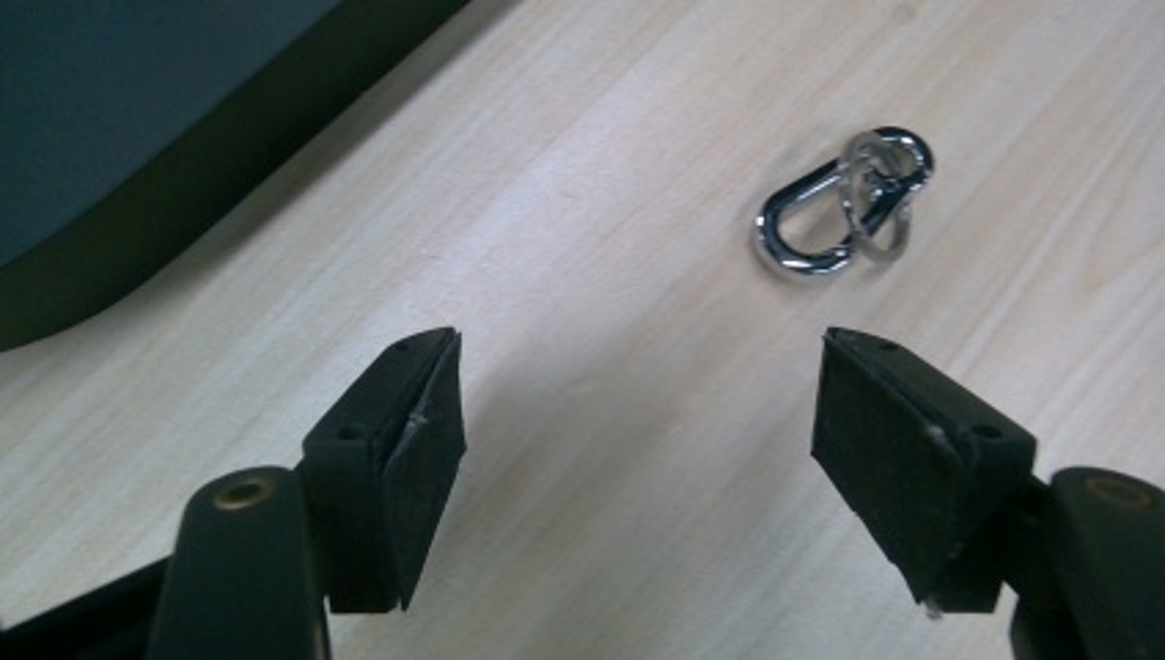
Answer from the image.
the little chrome carabiner clip broader than 0.7 in
(yes/no)
yes
